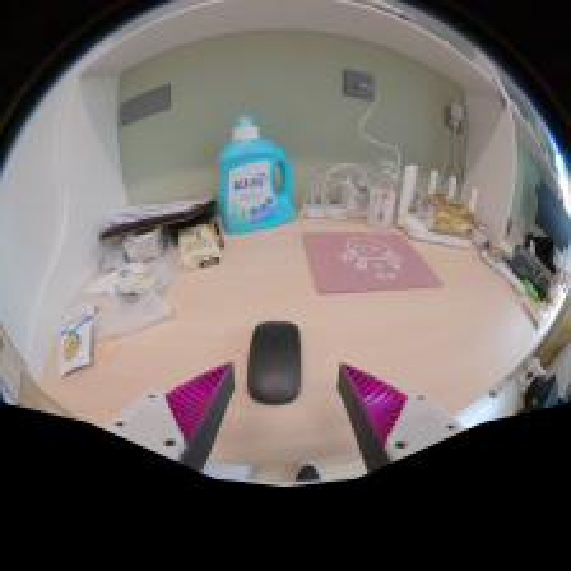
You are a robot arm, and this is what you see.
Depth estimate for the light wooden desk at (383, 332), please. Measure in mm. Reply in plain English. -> Looking through the camera, the light wooden desk at (383, 332) is about 281 millimeters away.
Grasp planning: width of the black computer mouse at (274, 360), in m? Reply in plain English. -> A gripper closing on the black computer mouse at (274, 360) needs an opening of about 0.054 meters.
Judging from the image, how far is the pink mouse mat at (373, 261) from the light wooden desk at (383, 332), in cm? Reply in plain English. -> Measured point to point, the pink mouse mat at (373, 261) and the light wooden desk at (383, 332) are 17.8 centimeters apart.
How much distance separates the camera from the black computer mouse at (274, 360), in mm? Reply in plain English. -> The black computer mouse at (274, 360) has a depth from the camera of 225 millimeters.
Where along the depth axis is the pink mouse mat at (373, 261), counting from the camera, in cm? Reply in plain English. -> The pink mouse mat at (373, 261) appears at a camera distance of 41.4 centimeters.
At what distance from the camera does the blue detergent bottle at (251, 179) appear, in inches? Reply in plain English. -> The blue detergent bottle at (251, 179) lies at roughly 17.4 inches from the camera.
